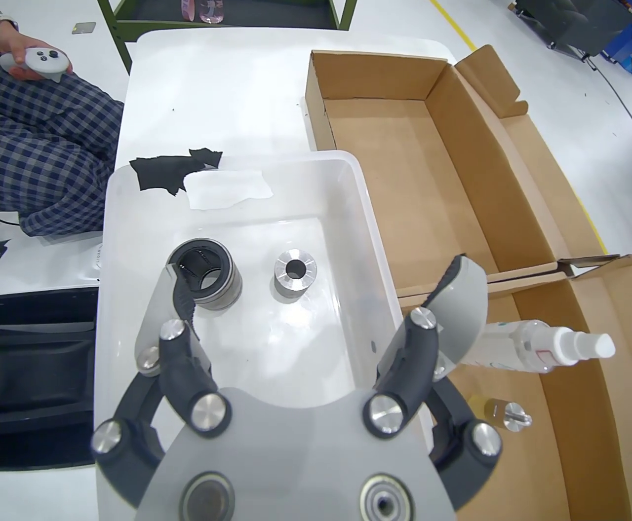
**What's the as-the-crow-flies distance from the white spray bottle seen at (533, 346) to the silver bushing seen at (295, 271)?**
Around 19.5 centimeters

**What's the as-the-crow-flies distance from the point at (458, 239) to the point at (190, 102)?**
Around 41.6 centimeters

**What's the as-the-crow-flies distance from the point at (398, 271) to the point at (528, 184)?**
Around 20.5 centimeters

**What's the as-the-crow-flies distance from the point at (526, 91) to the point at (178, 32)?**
Around 240.3 centimeters

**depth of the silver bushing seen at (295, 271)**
Around 22.2 centimeters

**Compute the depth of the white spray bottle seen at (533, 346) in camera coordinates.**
Around 15.8 centimeters

